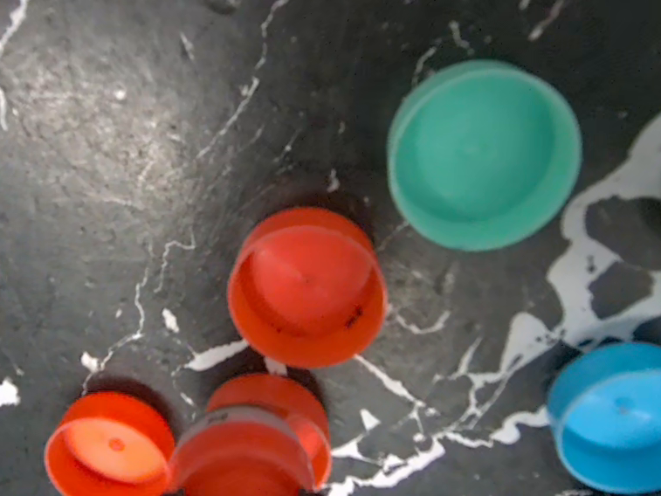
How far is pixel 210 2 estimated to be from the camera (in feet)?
0.272

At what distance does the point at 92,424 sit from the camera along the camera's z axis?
0.116 metres

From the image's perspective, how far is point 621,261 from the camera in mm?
105

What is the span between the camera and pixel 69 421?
0.116 metres

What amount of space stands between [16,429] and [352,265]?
0.272 feet

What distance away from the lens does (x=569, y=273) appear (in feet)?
0.348

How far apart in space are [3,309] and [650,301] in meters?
0.118

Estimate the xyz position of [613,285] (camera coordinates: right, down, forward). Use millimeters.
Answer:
(47, 5, 107)

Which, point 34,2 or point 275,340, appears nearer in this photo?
point 34,2

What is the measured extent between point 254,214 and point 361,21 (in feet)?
0.113

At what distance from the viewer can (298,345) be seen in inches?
4.20

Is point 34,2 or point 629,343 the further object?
point 629,343

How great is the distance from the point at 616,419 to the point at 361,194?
6.3cm

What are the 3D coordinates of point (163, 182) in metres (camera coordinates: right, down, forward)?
(-0.029, -0.010, 0.097)

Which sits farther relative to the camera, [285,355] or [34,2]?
[285,355]

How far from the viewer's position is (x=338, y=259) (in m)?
0.101

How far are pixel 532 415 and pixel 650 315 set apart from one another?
27mm

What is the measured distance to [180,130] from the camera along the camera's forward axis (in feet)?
0.303

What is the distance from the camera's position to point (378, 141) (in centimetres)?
9.4

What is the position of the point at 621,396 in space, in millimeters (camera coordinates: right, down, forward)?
(51, 24, 117)

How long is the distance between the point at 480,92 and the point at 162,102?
4.9cm
